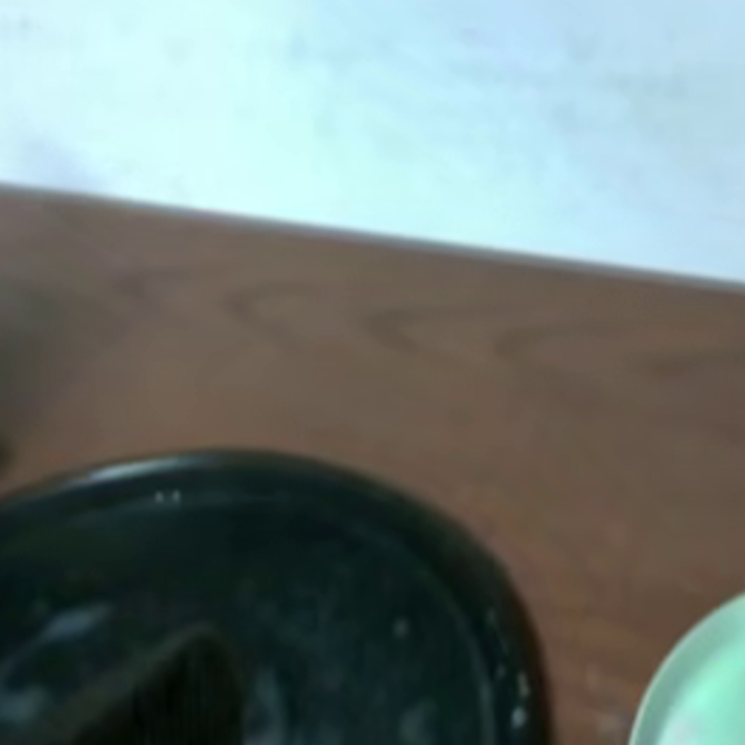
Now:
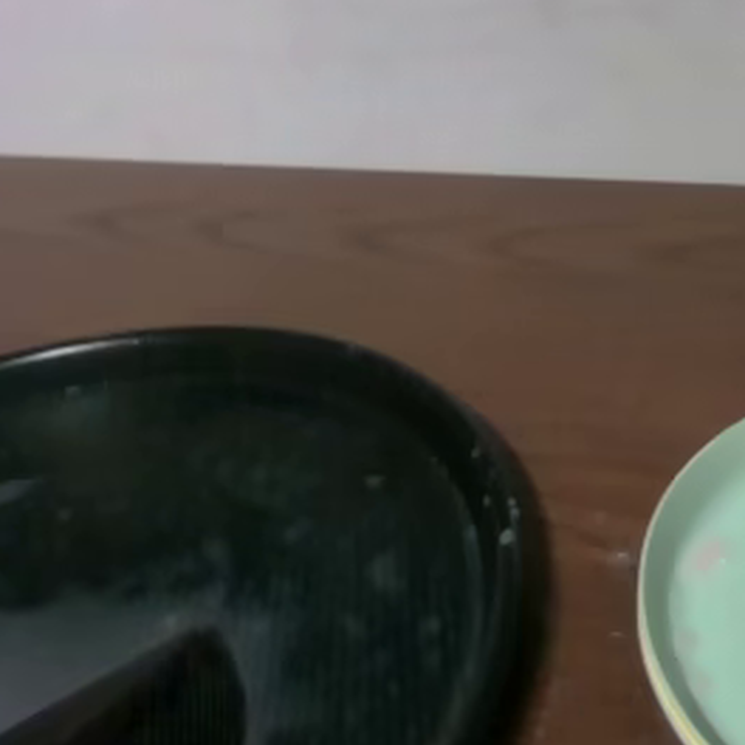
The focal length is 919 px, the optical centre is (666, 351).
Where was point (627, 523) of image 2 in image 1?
[617, 684]
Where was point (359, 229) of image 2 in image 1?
[378, 315]
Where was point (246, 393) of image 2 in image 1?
[285, 519]
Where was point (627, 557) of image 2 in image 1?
[617, 726]
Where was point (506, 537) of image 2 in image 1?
[518, 716]
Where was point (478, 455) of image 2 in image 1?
[492, 615]
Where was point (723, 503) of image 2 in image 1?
[699, 683]
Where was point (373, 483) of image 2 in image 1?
[401, 631]
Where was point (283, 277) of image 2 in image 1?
[310, 373]
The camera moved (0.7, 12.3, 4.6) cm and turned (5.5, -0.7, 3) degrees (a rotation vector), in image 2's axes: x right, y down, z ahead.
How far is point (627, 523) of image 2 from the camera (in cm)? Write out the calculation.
Same point in image 1: (617, 684)
Lens distortion: small
Corrected for the turn = (617, 684) rotated by (-5.5, 0.7, -3) degrees = (647, 789)
Disparity in y = 789 - 523 = 266 px
Pixels from centre = 789 - 351 = 438 px
Depth = (focal length × move down - pixels from centre × move ahead) / disparity = (919 × 12.3 - 438 × 4.6) / 266 = (11303.7 - 2014.8) / 266 = 9288.9 / 266 = 34.9 cm
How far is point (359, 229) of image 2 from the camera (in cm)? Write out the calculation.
Same point in image 1: (378, 315)
Lens distortion: small
Corrected for the turn = (378, 315) rotated by (-5.5, 0.7, -3) degrees = (391, 418)
Disparity in y = 418 - 229 = 189 px
Pixels from centre = 418 - 351 = 67 px
Depth = (focal length × move down - pixels from centre × move ahead) / disparity = (919 × 12.3 - 67 × 4.6) / 189 = (11303.7 - 308.2) / 189 = 10995.5 / 189 = 58.2 cm
